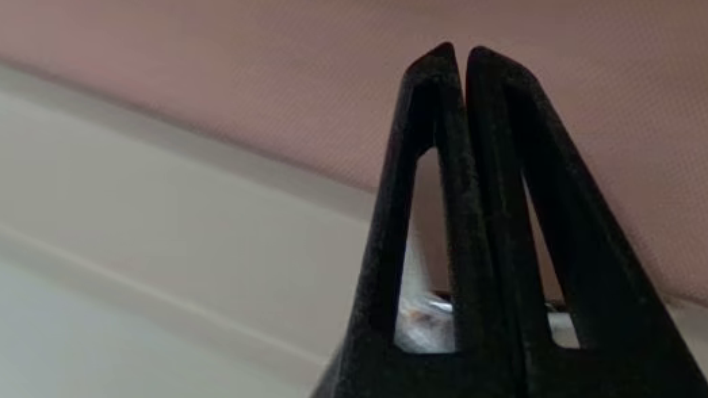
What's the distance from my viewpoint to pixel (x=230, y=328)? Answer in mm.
319 mm.

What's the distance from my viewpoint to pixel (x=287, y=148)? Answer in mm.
255 mm.

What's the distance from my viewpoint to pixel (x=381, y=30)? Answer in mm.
210 mm.

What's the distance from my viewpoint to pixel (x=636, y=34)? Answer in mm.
181 mm.

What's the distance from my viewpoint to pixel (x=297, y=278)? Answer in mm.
284 mm.

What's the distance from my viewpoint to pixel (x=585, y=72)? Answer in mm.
193 mm.

